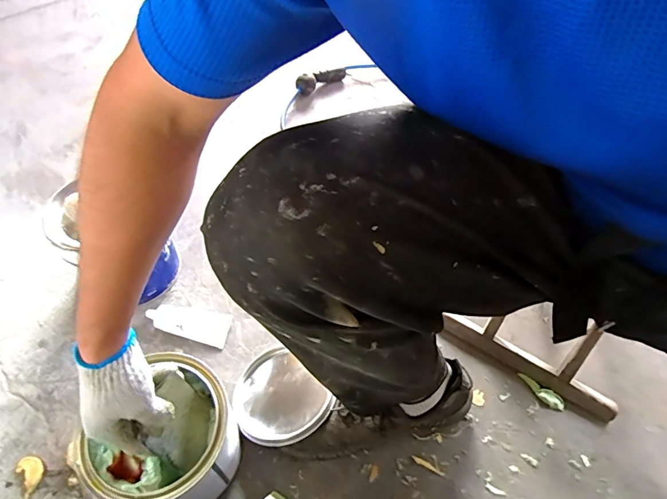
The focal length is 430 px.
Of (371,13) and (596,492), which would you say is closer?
(371,13)

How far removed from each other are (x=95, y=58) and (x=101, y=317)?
0.975m

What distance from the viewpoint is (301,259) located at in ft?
0.739

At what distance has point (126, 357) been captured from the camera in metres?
0.406

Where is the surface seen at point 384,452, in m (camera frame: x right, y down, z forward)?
(0.069, 0.278, 0.594)

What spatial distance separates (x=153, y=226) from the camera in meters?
0.359

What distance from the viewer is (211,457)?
0.457m

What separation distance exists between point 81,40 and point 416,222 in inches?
50.01

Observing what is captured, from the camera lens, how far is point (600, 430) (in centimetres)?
63.0

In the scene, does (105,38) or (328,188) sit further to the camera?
(105,38)

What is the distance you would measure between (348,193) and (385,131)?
6.1cm

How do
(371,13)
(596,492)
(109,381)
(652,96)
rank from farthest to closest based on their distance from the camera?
1. (596,492)
2. (109,381)
3. (371,13)
4. (652,96)

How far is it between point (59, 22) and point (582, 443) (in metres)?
1.595

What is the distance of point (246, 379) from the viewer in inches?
24.96

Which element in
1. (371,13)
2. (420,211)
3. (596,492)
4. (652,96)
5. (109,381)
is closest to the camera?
(652,96)

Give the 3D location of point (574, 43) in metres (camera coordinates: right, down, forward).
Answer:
(0.105, -0.090, 0.190)

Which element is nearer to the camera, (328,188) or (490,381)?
(328,188)

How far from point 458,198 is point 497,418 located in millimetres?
475

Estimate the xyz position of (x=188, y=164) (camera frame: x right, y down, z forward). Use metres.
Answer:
(-0.117, -0.069, 0.351)

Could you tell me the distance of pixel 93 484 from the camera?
438 mm

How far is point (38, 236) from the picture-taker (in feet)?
2.527

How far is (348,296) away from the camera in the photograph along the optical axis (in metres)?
0.241

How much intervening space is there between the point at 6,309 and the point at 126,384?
17.42 inches
